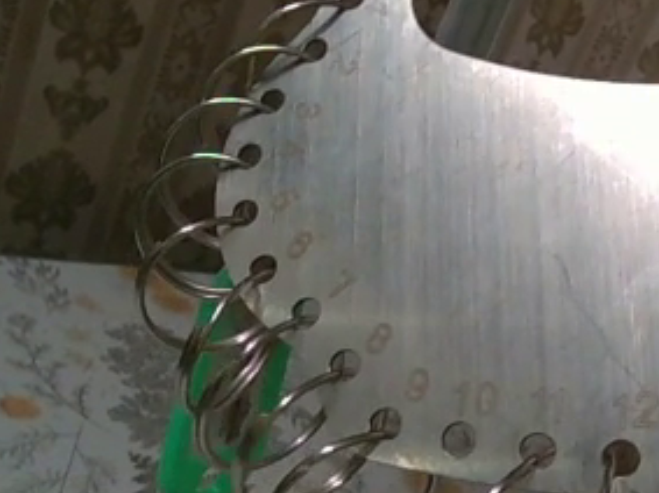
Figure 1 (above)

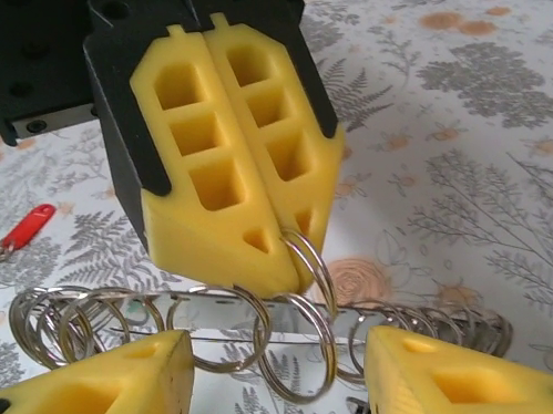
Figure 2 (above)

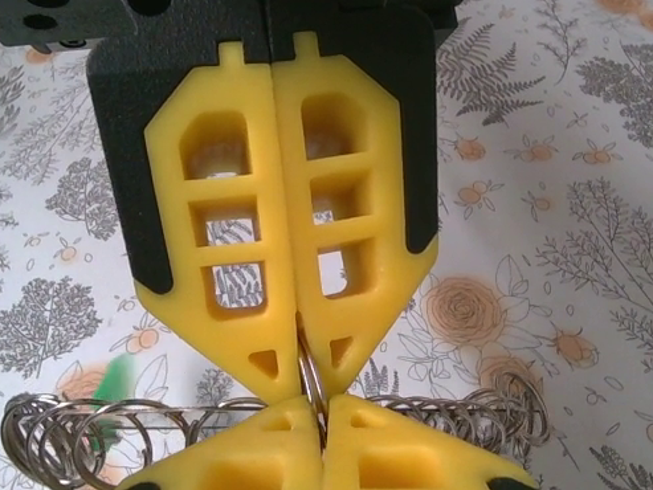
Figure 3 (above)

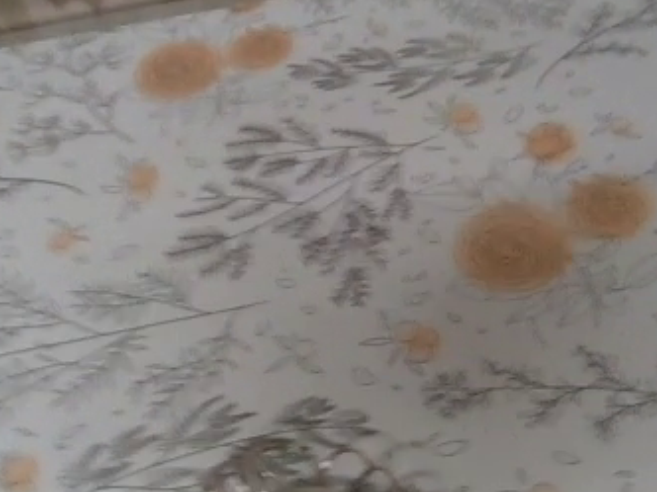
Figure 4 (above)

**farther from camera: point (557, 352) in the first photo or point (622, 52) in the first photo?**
point (622, 52) in the first photo

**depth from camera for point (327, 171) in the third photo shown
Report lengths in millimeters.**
82

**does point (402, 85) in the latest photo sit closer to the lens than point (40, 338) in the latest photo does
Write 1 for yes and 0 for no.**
0

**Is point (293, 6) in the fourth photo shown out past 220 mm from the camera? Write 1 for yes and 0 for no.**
1

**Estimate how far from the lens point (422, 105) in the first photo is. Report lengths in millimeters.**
122

